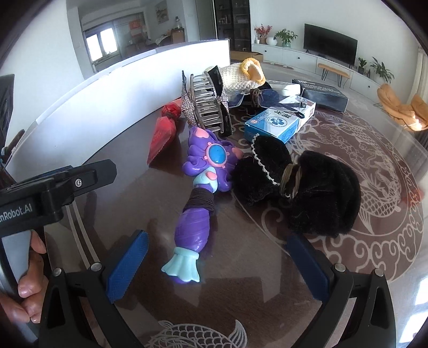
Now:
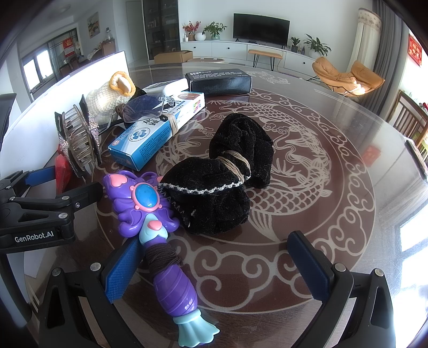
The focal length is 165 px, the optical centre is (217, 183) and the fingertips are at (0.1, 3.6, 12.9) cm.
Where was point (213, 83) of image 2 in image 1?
[319, 96]
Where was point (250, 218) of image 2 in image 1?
[359, 213]
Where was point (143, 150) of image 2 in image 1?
[283, 136]
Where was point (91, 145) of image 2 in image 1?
[222, 116]
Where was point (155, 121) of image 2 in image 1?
[287, 115]
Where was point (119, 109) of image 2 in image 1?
[255, 92]
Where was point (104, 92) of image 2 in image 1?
[232, 72]
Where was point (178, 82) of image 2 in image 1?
[294, 86]
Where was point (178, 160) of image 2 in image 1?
[306, 153]
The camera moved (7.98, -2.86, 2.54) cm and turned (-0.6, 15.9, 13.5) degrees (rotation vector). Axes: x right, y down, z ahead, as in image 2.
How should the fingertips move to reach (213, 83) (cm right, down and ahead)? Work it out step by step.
Match in image 1: (319, 96)
Lens distortion: too large to triangulate
Depth by eye ≈ 22.5 cm
Right of the camera ≈ -0.5 cm
Down from the camera ≈ -15.7 cm
Offset = (right, down, depth) - fingertips = (-0.5, -15.7, 22.5) - (0.1, 3.6, 12.9) = (-0.6, -19.3, 9.6) cm
Would the fingertips close on that exact spot? no
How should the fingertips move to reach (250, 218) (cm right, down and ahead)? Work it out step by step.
Match in image 1: (359, 213)
Lens distortion: too large to triangulate
Depth by eye ≈ 12.4 cm
Right of the camera = (x - centre x) × depth / focal length = (250 - 217) × 12.4 / 165 = 2.5 cm
Down from the camera = (y - centre y) × depth / focal length = (218 - 183) × 12.4 / 165 = 2.6 cm
Offset = (right, down, depth) - fingertips = (2.5, 2.6, 12.4) - (0.1, 3.6, 12.9) = (2.4, -1.0, -0.5) cm
Would the fingertips close on that exact spot? maybe
